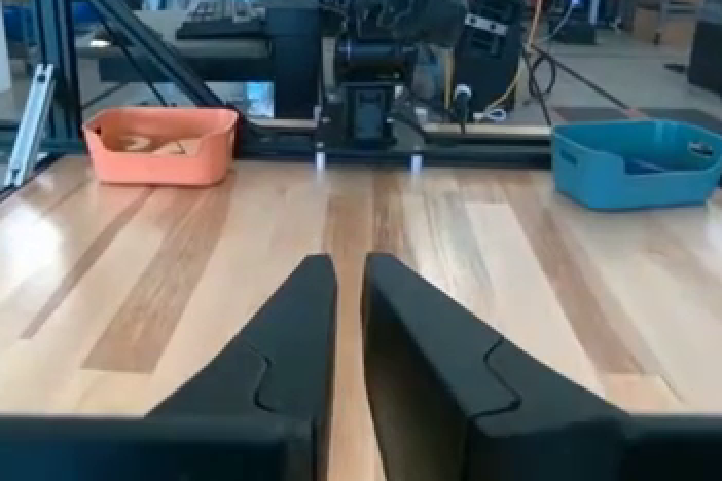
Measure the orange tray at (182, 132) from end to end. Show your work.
True size ≈ 15.0 cm
Edges: (86, 144), (232, 148)
Apparent size = √((232 - 86)² + (148 - 144)²) = 146 px
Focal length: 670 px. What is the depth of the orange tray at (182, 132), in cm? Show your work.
Distance = focal length · true size / apparent size = 670 · 15.0 / 146 = 68.8 cm
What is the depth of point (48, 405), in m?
0.37
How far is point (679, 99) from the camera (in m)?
3.96
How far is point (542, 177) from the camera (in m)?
0.72
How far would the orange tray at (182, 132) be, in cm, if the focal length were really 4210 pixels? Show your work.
Distance = focal length · true size / apparent size = 4210 · 15.0 / 146 = 432.5 cm
